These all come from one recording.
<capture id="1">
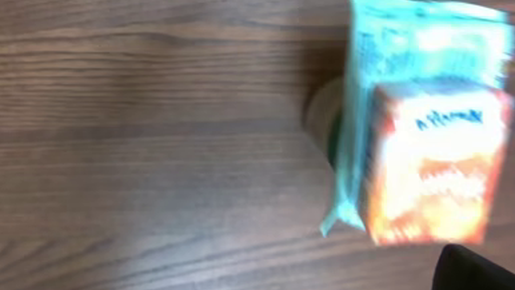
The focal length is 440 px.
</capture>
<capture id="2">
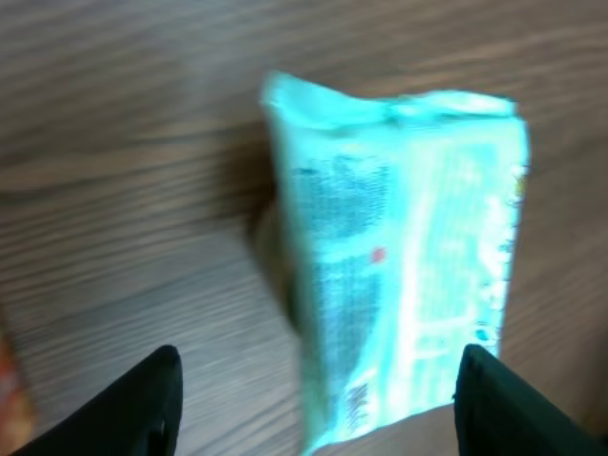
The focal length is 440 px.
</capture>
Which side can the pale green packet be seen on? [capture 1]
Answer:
right
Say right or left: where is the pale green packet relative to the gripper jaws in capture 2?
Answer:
right
